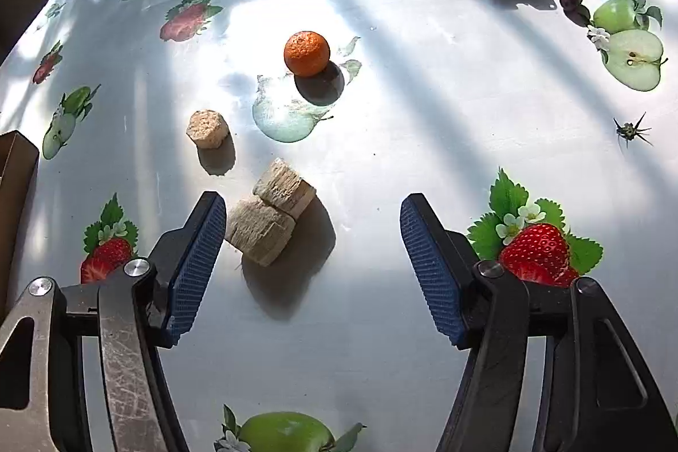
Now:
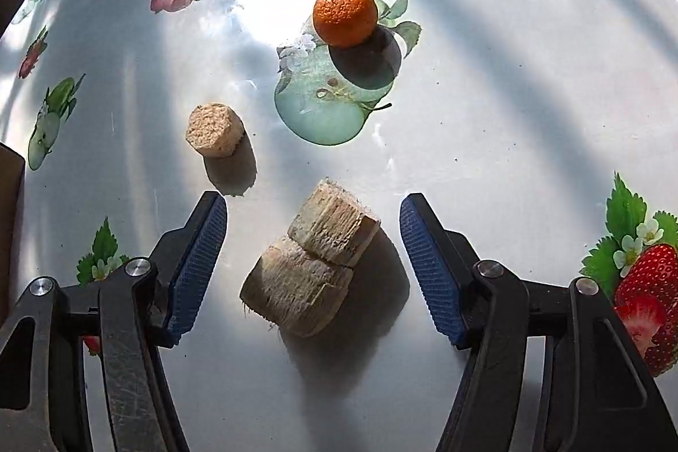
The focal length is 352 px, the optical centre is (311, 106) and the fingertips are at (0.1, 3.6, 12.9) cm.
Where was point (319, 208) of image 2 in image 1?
[273, 174]
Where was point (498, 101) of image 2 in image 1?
[411, 116]
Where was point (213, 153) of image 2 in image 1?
[205, 145]
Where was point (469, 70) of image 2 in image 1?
[392, 94]
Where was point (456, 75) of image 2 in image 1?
[382, 97]
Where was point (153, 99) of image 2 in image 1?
[160, 106]
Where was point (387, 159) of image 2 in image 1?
[327, 153]
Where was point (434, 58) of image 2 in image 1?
[368, 86]
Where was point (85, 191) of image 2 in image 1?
[96, 174]
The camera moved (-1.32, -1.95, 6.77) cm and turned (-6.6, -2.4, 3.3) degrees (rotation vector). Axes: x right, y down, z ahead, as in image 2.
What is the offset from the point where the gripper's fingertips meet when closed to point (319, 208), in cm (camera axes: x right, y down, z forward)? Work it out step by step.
Match in image 1: (273, 174)
Lens distortion: small
With the camera's turn undone = (273, 174) rotated by (6.6, 2.4, -3.3) degrees = (291, 134)
Shift in y = 134 - 208 = -74 px
Pixels from centre = 134 - 106 = 28 px
Depth = (focal length · move down - pixels from centre · move ahead) / shift = (352 · (-1.95) - 28 · 6.77) / (-74) = (-686.4 - 189.56) / (-74) = -875.96 / (-74) = 11.8 cm
Right of the camera ≈ 0.3 cm
Down from the camera ≈ 3.6 cm
Offset = (right, down, depth) - fingertips = (0.3, 3.6, 11.8) - (0.1, 3.6, 12.9) = (0.2, 0.0, -1.1) cm
Between the fingers? yes
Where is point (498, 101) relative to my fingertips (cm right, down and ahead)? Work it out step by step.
Match in image 1: (411, 116)
Lens distortion: too large to triangulate
Depth by eye ≈ 14.0 cm
Right of the camera ≈ 8.3 cm
Down from the camera ≈ -0.2 cm
Offset = (right, down, depth) - fingertips = (8.3, -0.2, 14.0) - (0.1, 3.6, 12.9) = (8.2, -3.8, 1.1) cm
Between the fingers? no
